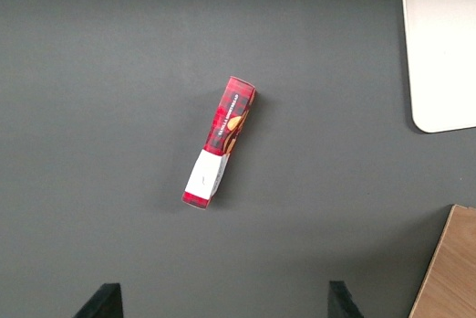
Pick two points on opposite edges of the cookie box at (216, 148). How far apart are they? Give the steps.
Actual size ~ 21.1 cm
Opposite edges: (194, 205), (244, 81)
Size in the image = sqrt((244 - 194)**2 + (205 - 81)**2) = 134 px
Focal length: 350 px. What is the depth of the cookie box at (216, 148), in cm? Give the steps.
Depth = focal length * actual size / size in the image = 350 * 21.1 / 134 = 55.1 cm
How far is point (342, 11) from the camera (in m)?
0.61
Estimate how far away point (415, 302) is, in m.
0.68
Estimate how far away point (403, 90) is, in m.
0.63
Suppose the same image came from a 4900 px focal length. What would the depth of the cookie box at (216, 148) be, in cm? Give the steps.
Depth = focal length * actual size / size in the image = 4900 * 21.1 / 134 = 771.6 cm
